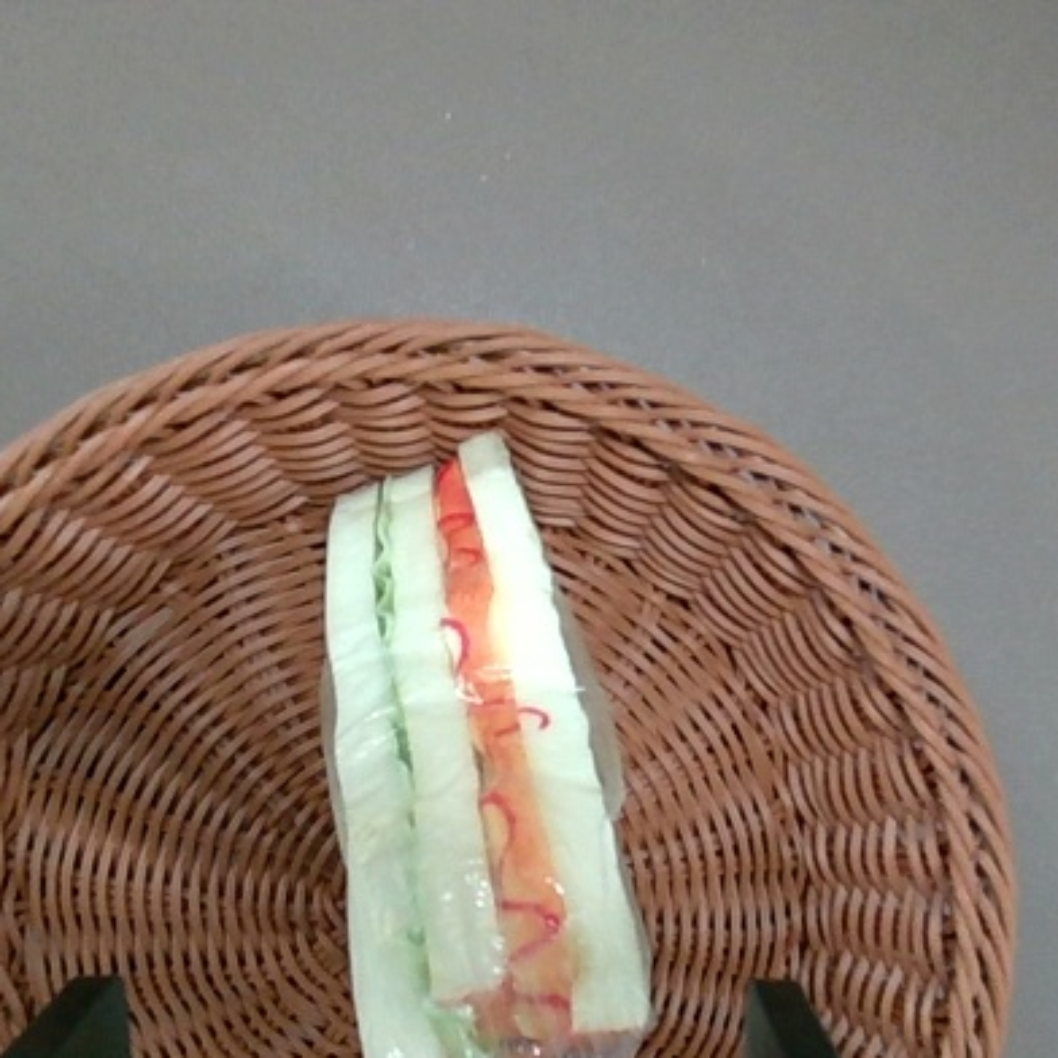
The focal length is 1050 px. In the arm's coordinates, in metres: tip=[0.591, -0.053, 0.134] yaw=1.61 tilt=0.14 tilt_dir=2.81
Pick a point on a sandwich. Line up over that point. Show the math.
Sandwich: pixel (476, 800)
Where the gripper would land: (445, 982)
Offset right in the picture ≈ 0.005 m
Offset up in the picture ≈ 0.026 m
Picture right, in the arm's axes = (cos(yaw), sin(yaw)) = (cos(1.61), sin(1.61)) = (-0.039, 0.999)
Picture up, in the arm's axes = (-sin(yaw), cos(yaw)) = (-0.999, -0.039)
Move = offset right * picture right + offset up * picture up = 0.005 * (-0.039, 0.999) + 0.026 * (-0.999, -0.039) = (-0.026, 0.004) m
New position = tip + move = (0.591, -0.053) + (-0.026, 0.004) = (0.565, -0.049) m
Distance to move = sqrt((-0.026)^2 + 0.004^2) = 0.026 m
Lined up already (within 0.02 m)? 0.026 >= 0.02, so no
